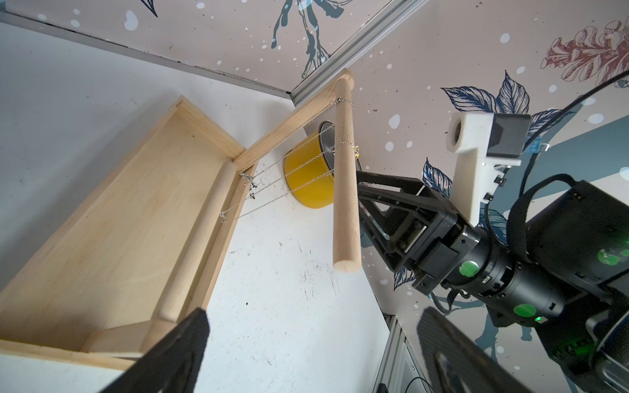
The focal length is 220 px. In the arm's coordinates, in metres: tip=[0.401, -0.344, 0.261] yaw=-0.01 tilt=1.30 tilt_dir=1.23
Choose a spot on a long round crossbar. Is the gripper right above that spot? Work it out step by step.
Long round crossbar: pixel (343, 190)
Going straight down, the gripper lands at: (126, 353)
Gap right in the picture ~ 0.025 m
Gap up in the picture ~ 0.079 m
Picture right, in the arm's axes = (cos(yaw), sin(yaw)) = (cos(-0.01), sin(-0.01)) = (1.000, -0.010)
Picture up, in the arm's axes = (-sin(yaw), cos(yaw)) = (0.010, 1.000)
Move = gap right * picture right + gap up * picture up = 0.025 * (1.000, -0.010) + 0.079 * (0.010, 1.000) = (0.026, 0.079) m
Goal = tip + move = (0.401, -0.344) + (0.026, 0.079) = (0.427, -0.265) m
Length of the move = sqrt(0.026**2 + 0.079**2) = 0.083 m
Lined up (within 0.02 m)? 0.083 >= 0.02, so no
